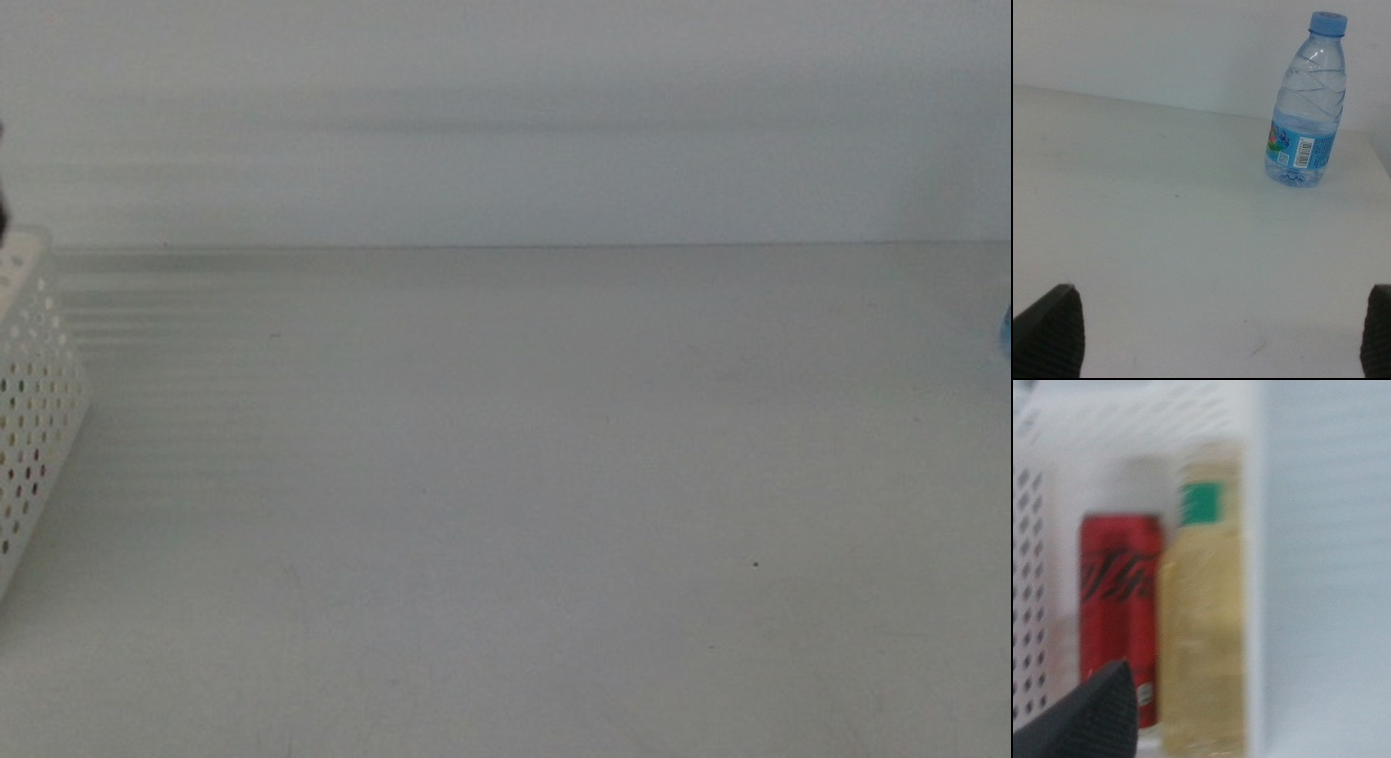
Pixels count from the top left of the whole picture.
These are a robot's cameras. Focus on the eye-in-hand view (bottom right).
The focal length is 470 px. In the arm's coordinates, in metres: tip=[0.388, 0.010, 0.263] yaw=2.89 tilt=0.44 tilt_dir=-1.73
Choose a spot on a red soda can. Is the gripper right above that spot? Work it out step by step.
Red soda can: at (1122, 627)
Going straight down, the gripper lands at: (1292, 632)
Offset right in the image: about -0.107 m
Offset up in the image: about 0.010 m
Image right, in the arm's axes = (cos(yaw), sin(yaw)) = (cos(2.89), sin(2.89)) = (-0.969, 0.249)
Image up, in the arm's axes = (-sin(yaw), cos(yaw)) = (-0.249, -0.969)
Move = offset right * image right + offset up * image up = -0.107 * (-0.969, 0.249) + 0.010 * (-0.249, -0.969) = (0.101, -0.036) m
Goal = tip + move = (0.388, 0.010) + (0.101, -0.036) = (0.489, -0.026) m
Distance to move = sqrt(0.101^2 + (-0.036)^2) = 0.107 m
Lined up (within 0.02 m)? 0.107 >= 0.02, so no
